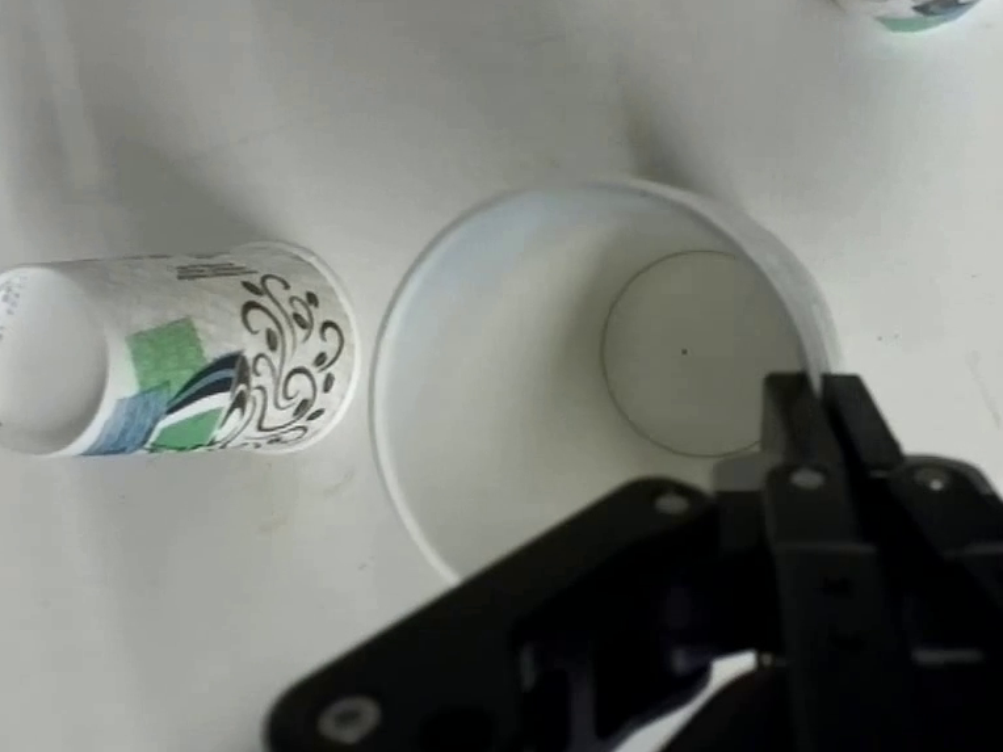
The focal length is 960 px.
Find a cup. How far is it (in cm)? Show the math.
Location: (171, 351)
Endpoints: (156, 256), (160, 450)
Size in the image = √((160 - 156)² + (450 - 256)²) = 194 px
True size ≈ 6.5 cm
Distance from the camera = focal length × true size / size in the image = 960 × 6.5 / 194 = 32.2 cm
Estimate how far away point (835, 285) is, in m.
0.34
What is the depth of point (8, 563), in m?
0.45
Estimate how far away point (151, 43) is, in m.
0.41
